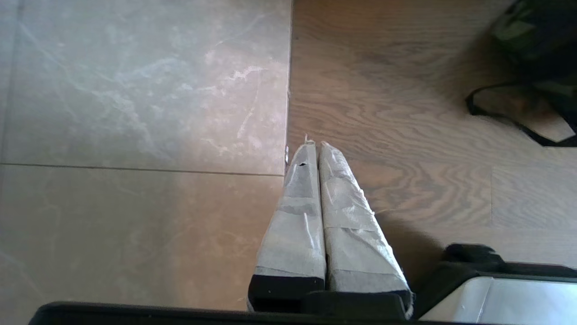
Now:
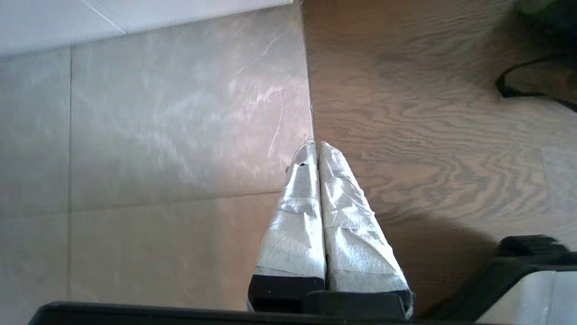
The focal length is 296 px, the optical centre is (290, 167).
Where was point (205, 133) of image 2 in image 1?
[173, 102]
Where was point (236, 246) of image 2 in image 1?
[192, 225]
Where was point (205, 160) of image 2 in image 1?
[169, 130]
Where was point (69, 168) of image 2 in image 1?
[5, 116]
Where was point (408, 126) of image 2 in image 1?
[380, 127]
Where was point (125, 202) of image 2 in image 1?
[72, 164]
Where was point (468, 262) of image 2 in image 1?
[414, 263]
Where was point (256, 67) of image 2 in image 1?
[237, 42]
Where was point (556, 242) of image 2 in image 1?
[494, 252]
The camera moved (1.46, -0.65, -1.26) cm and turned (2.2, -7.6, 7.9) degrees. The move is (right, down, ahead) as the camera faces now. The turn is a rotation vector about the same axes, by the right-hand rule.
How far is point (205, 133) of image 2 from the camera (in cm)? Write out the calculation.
Match in image 1: (173, 102)
Lens distortion: small
Corrected for the turn = (173, 102) rotated by (-2.2, 7.6, -7.9) degrees = (210, 130)
Parallax in x = 210 - 205 = 5 px, too small to triangulate
Estimated depth ≈ 66.1 cm
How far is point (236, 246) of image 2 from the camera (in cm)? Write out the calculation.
Match in image 1: (192, 225)
Lens distortion: small
Corrected for the turn = (192, 225) rotated by (-2.2, 7.6, -7.9) degrees = (243, 245)
Parallax in x = 243 - 236 = 7 px, too small to triangulate
Estimated depth ≈ 61.9 cm
